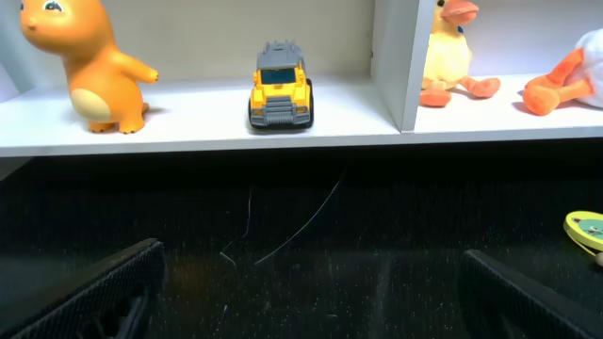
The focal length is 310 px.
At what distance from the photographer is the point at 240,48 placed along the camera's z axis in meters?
0.432

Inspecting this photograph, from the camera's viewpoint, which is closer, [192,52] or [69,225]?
[69,225]

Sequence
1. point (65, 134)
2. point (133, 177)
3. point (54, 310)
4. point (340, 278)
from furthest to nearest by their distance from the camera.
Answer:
1. point (133, 177)
2. point (65, 134)
3. point (340, 278)
4. point (54, 310)

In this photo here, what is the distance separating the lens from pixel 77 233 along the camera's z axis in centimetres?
33.7

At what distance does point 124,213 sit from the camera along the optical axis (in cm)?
36.0

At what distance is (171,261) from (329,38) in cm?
34.3

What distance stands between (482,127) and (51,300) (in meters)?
0.322

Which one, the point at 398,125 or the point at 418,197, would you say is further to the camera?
the point at 418,197

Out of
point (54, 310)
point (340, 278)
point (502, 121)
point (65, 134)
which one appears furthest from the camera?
point (65, 134)

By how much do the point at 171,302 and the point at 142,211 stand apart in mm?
143

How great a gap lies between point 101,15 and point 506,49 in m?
0.457

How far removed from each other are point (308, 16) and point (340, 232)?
28.6 cm

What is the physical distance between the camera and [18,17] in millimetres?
427

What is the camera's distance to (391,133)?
0.947 ft

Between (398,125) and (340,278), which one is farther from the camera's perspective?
(398,125)

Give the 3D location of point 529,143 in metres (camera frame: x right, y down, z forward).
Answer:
(0.338, -0.039, 0.436)

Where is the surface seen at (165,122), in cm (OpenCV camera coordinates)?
(-14.4, -5.3, 33.9)

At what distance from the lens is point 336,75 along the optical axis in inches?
17.14

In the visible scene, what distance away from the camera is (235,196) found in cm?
37.6

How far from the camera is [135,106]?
1.043 feet

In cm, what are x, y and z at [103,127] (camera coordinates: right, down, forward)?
(-20.4, -4.6, 32.3)

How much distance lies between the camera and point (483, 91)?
1.066 ft

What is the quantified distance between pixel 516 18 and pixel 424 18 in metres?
0.214
